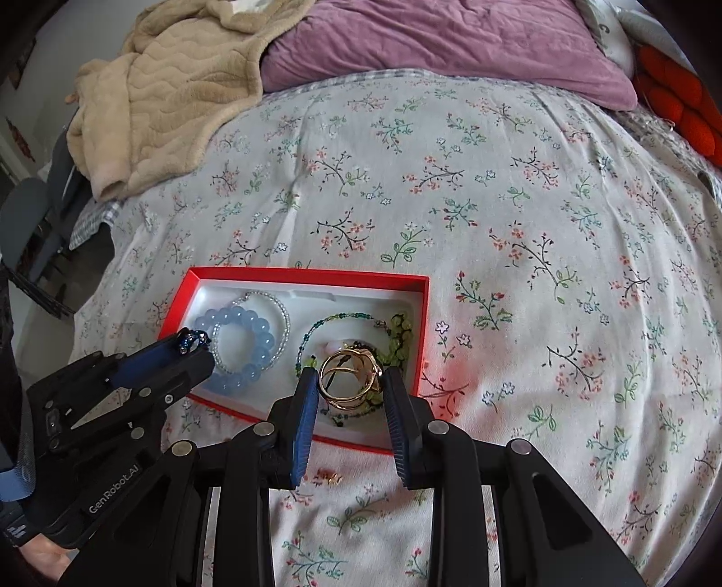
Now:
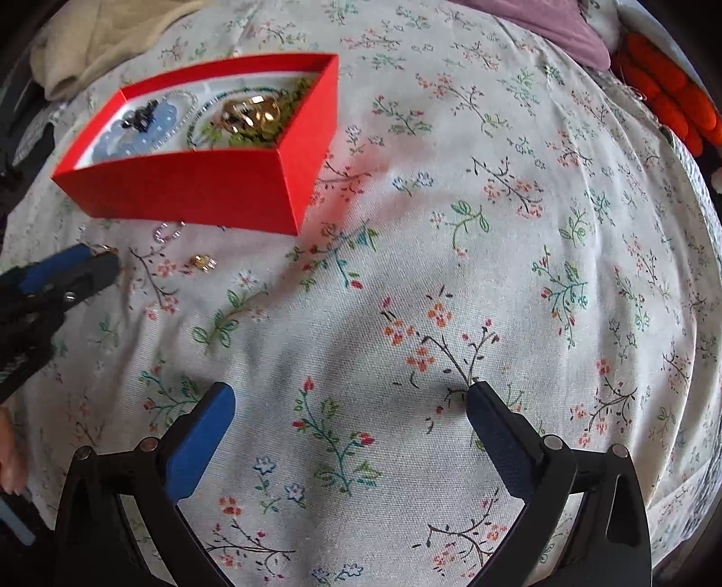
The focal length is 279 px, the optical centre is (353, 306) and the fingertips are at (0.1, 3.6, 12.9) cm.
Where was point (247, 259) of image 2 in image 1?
[369, 475]
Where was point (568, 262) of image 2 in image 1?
[617, 425]
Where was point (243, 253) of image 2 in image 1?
[365, 469]
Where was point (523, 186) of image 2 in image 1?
[588, 359]
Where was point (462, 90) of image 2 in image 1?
[535, 245]
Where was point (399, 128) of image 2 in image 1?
[483, 320]
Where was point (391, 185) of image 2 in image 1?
[481, 402]
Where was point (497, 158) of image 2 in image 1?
[568, 332]
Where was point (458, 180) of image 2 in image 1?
[535, 379]
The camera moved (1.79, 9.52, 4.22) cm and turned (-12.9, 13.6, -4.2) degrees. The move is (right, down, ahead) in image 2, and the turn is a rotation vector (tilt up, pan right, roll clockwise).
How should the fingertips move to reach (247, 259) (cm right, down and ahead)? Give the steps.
Same point in image 1: (369, 475)
Lens distortion: too large to triangulate
Depth by eye ~ 13.5 cm
Right of the camera ~ -5.5 cm
Down from the camera ~ -2.4 cm
Offset = (right, down, depth) - fingertips = (-5.5, -2.4, 13.5) - (0.1, 3.6, 12.9) = (-5.6, -6.0, 0.6) cm
Between the fingers? no
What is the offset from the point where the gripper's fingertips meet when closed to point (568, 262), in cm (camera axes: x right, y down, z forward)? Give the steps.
Same point in image 1: (617, 425)
Lens distortion: too large to triangulate
Depth by eye ~ 13.7 cm
Right of the camera ~ 13.7 cm
Down from the camera ~ -2.8 cm
Offset = (right, down, depth) - fingertips = (13.7, -2.8, 13.7) - (0.1, 3.6, 12.9) = (13.6, -6.4, 0.8) cm
Between the fingers? no
